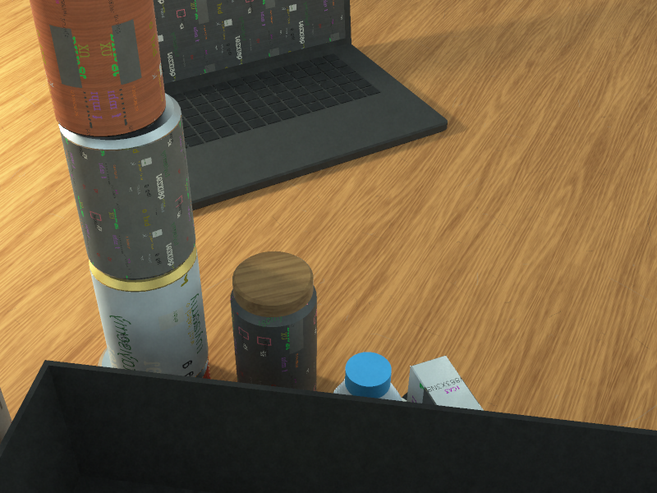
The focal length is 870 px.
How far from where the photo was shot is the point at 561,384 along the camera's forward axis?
2.301 ft

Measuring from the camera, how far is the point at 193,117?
38.76 inches

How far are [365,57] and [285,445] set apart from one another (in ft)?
2.146

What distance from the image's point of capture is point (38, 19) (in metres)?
0.466

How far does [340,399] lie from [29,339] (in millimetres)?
329

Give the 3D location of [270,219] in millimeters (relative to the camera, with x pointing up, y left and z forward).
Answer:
(27, 58, 863)

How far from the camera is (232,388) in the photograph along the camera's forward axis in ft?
1.772

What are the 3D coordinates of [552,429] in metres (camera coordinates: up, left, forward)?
(-0.110, -0.135, 0.523)

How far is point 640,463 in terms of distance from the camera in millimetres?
531

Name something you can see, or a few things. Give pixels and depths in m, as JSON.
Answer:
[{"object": "laptop", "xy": [277, 93], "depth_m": 1.030}, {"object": "jar", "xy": [275, 321], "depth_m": 0.599}, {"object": "can", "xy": [134, 198], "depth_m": 0.530}]

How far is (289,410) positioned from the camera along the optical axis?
1.792 ft

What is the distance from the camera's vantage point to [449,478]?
567mm

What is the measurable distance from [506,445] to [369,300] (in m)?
0.259

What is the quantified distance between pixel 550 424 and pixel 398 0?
34.56 inches

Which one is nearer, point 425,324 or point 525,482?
point 525,482

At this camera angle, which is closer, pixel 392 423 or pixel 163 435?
pixel 392 423

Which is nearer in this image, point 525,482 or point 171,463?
point 525,482

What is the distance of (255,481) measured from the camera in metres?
0.601
